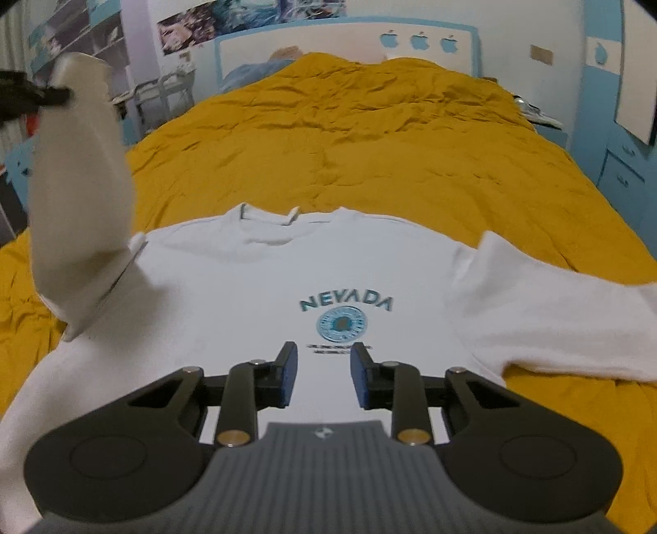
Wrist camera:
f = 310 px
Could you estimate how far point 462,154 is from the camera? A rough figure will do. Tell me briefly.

Looks like 605 millimeters.

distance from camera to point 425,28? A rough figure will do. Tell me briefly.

Somewhere near 1193 millimeters.

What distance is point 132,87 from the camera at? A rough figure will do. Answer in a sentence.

Its depth is about 1441 millimeters.

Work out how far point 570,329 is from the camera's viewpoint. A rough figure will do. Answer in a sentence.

Point 570,329 sits about 240 millimeters away.

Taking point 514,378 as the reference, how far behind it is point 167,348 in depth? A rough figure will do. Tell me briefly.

Roughly 59 millimeters farther from the camera.

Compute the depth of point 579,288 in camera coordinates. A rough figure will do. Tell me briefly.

Around 278 millimeters.

